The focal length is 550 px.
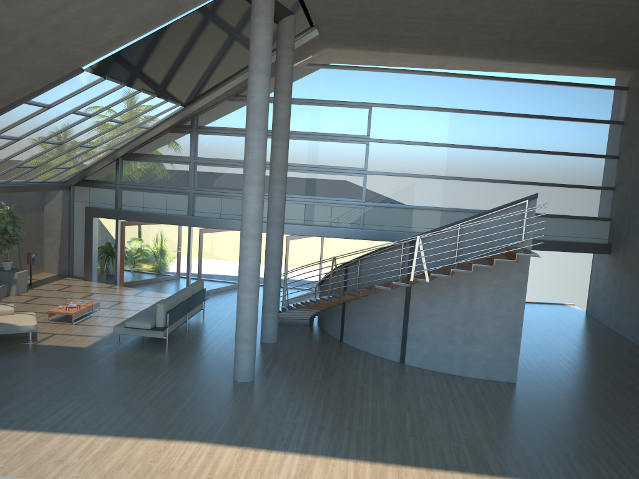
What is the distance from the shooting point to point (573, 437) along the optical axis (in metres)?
8.44

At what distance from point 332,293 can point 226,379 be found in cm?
383

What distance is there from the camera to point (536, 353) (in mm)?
12625

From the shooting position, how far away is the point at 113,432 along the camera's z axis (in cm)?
766

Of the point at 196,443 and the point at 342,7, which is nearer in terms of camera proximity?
the point at 196,443

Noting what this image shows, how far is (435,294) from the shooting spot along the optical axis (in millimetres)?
10838

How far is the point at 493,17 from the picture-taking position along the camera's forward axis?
11229 mm

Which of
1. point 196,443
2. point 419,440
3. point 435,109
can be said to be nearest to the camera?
point 196,443

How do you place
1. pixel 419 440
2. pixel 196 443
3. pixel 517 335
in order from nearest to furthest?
pixel 196 443 < pixel 419 440 < pixel 517 335

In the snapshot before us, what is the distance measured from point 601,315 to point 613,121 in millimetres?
5561

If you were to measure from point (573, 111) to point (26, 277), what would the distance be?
15.8 m

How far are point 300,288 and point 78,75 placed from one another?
28.9 ft

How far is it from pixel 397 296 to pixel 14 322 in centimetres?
767

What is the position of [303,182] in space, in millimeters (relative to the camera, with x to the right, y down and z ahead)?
(-450, -1613, 15638)

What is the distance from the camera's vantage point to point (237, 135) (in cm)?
1569

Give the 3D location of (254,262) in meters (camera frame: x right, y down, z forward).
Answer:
(-1.12, 0.39, 9.54)

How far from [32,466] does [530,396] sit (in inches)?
315

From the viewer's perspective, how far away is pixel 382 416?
8.75 meters

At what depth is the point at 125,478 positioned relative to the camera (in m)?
6.57

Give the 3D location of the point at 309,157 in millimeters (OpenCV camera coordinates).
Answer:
(-272, -2304, 15539)

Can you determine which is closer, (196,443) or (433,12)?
(196,443)

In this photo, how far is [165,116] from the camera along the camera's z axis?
1447cm

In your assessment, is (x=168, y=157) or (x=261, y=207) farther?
(x=168, y=157)
